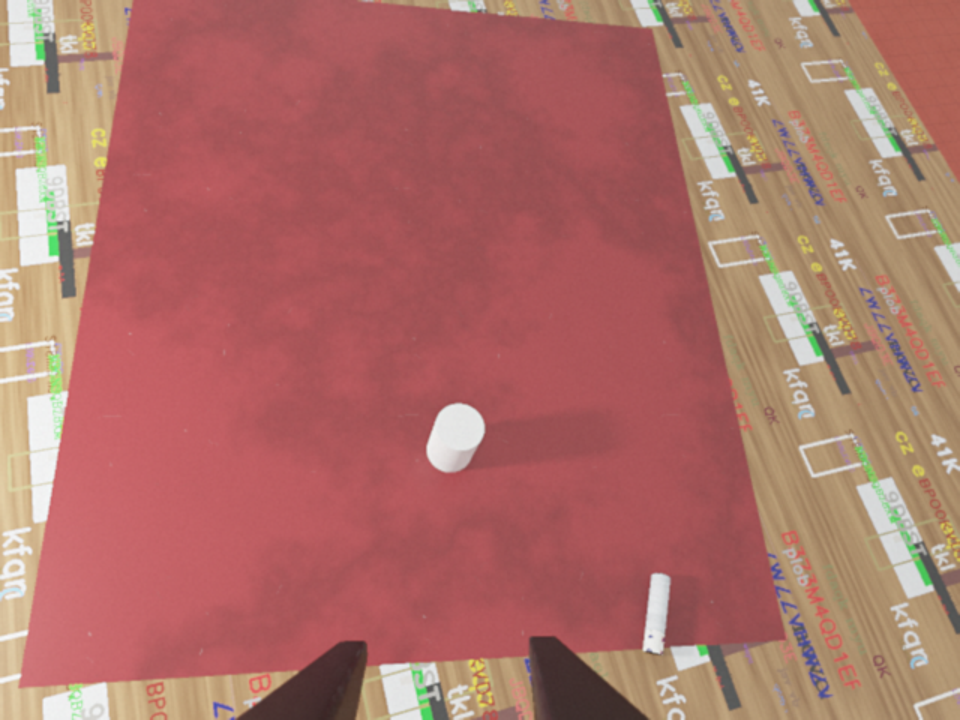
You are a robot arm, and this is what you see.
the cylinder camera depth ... 432 millimeters
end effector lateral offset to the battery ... right: 107 millimeters
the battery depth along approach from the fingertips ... 260 millimeters
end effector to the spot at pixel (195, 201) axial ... 378 millimeters
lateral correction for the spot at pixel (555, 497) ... right
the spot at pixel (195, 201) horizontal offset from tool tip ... left: 186 millimeters
